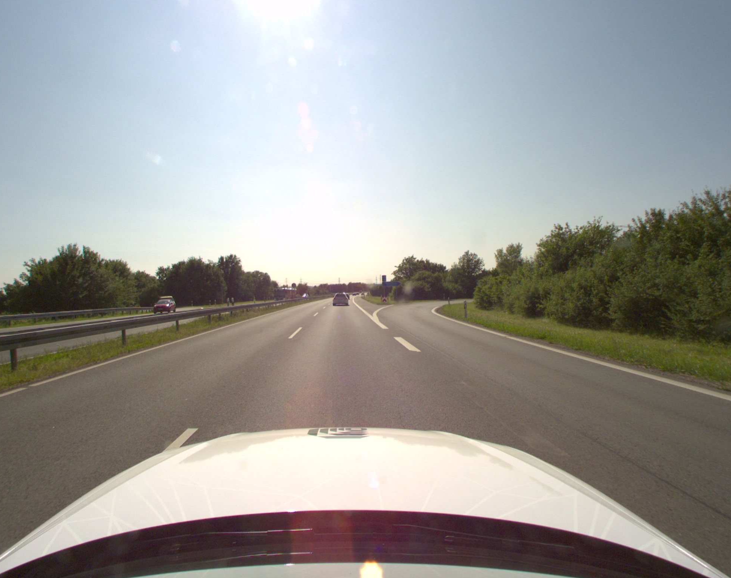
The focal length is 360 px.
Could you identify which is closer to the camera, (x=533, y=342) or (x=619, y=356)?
(x=619, y=356)

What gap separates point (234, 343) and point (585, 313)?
58.2ft

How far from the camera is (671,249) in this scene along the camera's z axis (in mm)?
17190

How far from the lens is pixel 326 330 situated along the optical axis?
15.0 metres

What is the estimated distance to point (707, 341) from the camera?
13.4m

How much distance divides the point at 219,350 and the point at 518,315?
2320 centimetres

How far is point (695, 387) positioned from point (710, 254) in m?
14.5

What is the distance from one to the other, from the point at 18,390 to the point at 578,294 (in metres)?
21.8

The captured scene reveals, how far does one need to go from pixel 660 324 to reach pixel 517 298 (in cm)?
1244

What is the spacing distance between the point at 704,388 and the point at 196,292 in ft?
258

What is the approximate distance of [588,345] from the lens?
34.0 feet

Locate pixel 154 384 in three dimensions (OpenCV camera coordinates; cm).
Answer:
(-364, 162, 591)

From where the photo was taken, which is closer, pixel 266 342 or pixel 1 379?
pixel 1 379

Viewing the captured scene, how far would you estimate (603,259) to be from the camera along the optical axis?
2110cm

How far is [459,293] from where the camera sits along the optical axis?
73.6m

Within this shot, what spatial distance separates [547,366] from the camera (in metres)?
7.74

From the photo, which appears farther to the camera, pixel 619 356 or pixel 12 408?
pixel 619 356

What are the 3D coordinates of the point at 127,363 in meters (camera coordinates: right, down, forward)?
(-5.40, 1.66, 7.73)

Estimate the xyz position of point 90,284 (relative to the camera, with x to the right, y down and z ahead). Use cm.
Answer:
(-2758, -40, 3375)

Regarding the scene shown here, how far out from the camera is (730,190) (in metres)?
17.7

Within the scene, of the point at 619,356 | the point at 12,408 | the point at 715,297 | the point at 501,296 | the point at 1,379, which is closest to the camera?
the point at 12,408

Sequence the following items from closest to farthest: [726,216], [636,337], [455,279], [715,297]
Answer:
[715,297] < [636,337] < [726,216] < [455,279]

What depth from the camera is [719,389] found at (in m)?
6.16
